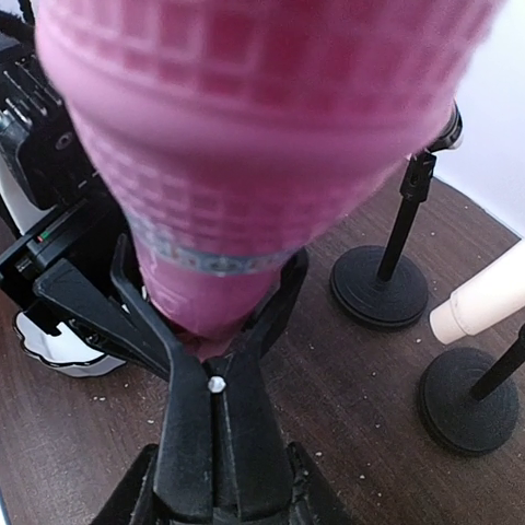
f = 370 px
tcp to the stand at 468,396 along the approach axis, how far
about 131 millimetres

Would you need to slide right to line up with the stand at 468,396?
yes

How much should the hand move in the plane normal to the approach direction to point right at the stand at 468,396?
right 221 millimetres; down 130 millimetres

